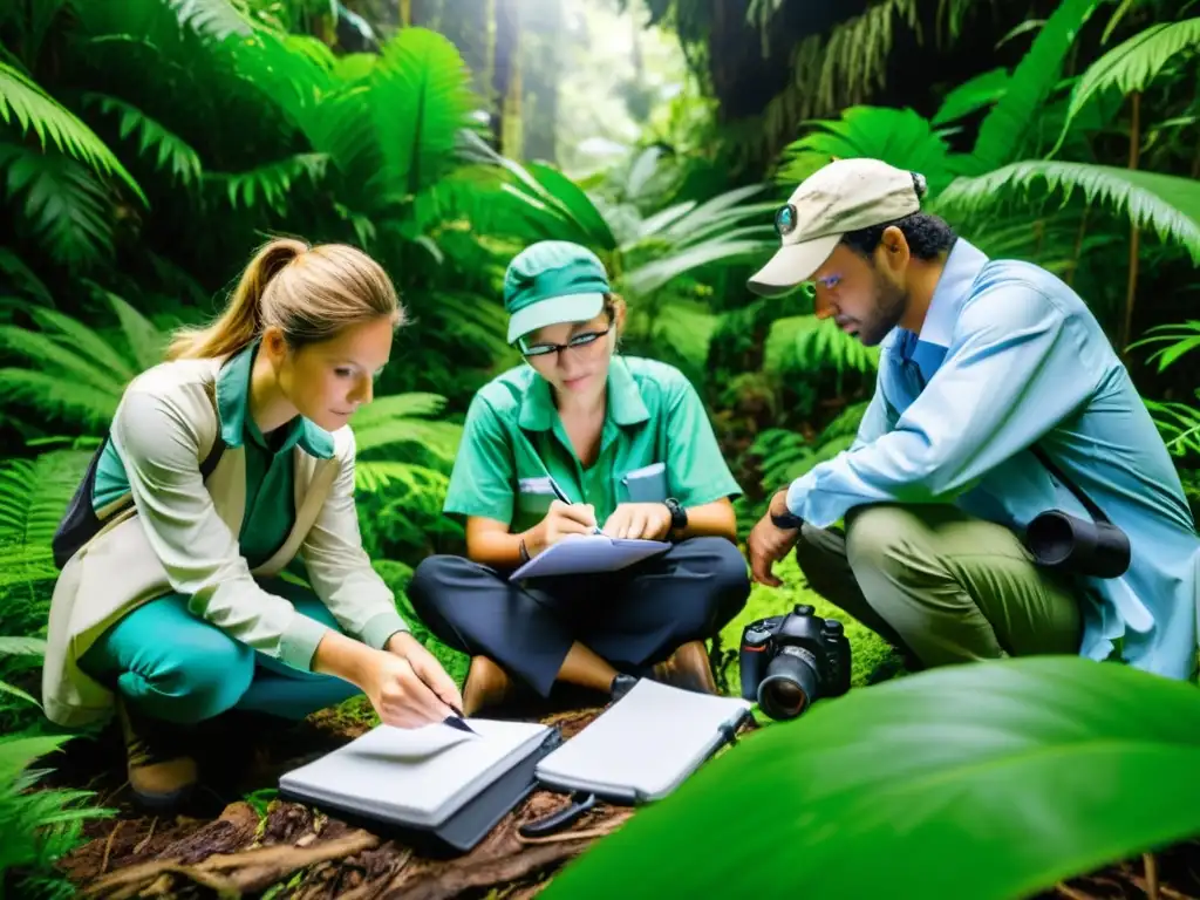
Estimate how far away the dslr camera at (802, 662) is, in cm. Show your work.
Opposite edges: (795, 605), (795, 718)
Actual size ≈ 21.1 cm
Apparent size = 718 − 605 = 113 px
Focal length ≈ 780 px
Depth = focal length × actual size / apparent size = 780 × 21.1 / 113 = 145.6 cm
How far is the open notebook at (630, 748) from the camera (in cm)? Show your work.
Opposite edges: (535, 774), (750, 704)
Actual size ≈ 37.6 cm
Apparent size = √((750 − 535)² + (774 − 704)²) = 226 px
Depth = focal length × actual size / apparent size = 780 × 37.6 / 226 = 129.8 cm
